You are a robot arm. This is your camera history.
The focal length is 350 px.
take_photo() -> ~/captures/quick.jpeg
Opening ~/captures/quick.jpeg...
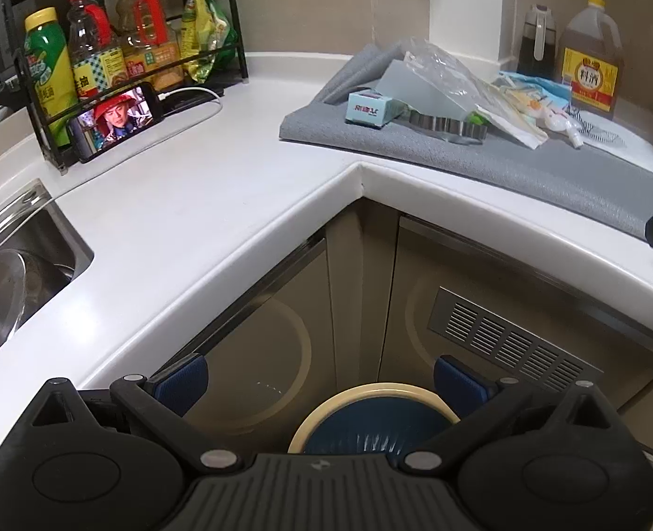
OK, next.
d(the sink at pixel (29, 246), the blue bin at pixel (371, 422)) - 23 inches
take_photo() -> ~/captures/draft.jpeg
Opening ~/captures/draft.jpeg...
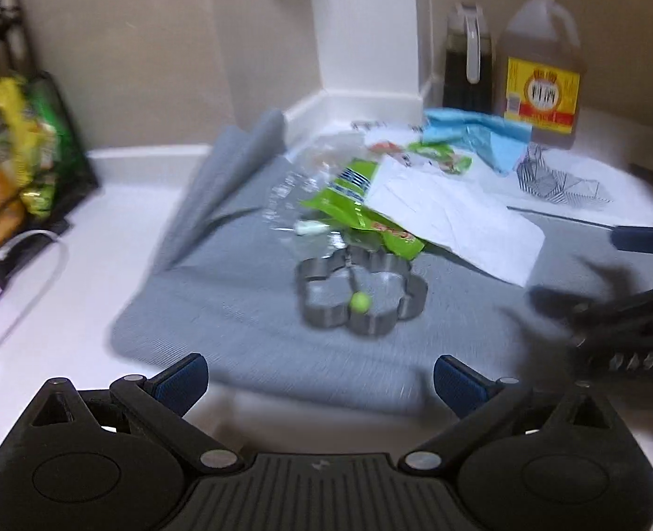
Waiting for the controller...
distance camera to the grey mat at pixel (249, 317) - 9 inches
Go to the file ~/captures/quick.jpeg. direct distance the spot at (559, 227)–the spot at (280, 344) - 12 inches
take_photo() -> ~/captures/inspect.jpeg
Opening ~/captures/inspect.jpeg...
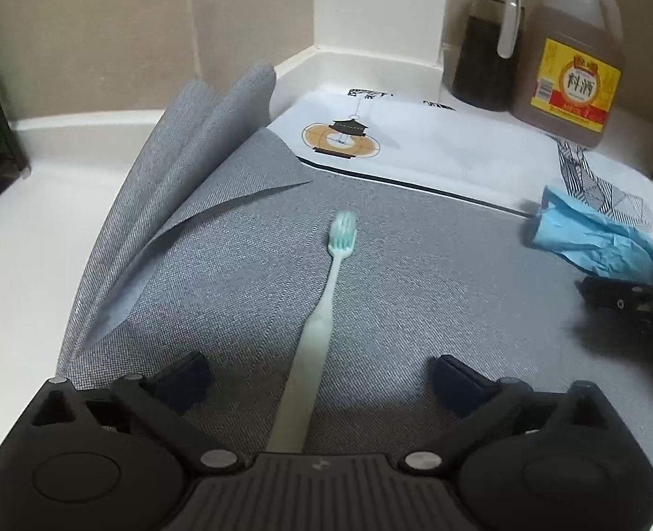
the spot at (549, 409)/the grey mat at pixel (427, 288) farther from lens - The grey mat at pixel (427, 288)
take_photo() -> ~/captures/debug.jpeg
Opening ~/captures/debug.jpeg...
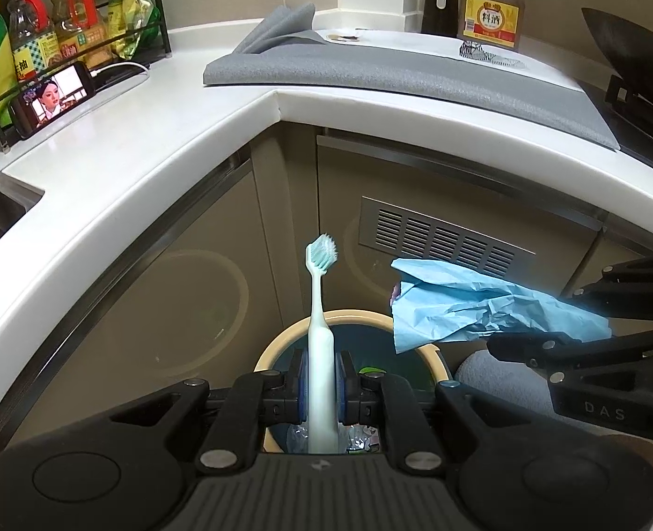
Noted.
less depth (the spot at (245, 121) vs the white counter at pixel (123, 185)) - The white counter at pixel (123, 185)
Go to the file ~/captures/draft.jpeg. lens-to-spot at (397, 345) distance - 8 inches
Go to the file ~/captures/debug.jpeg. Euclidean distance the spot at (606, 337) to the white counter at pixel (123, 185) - 13 inches
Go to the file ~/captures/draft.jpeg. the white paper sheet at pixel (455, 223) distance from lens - 10 inches
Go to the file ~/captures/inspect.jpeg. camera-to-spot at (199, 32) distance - 7 inches
